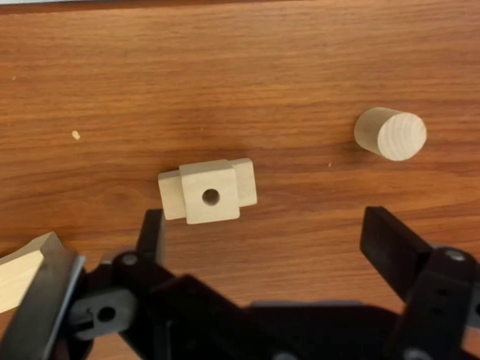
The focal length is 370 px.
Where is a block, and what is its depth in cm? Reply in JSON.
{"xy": [390, 133], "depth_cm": 21.2}
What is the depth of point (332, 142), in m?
0.247
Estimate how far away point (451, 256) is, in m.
0.117
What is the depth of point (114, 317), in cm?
11.5
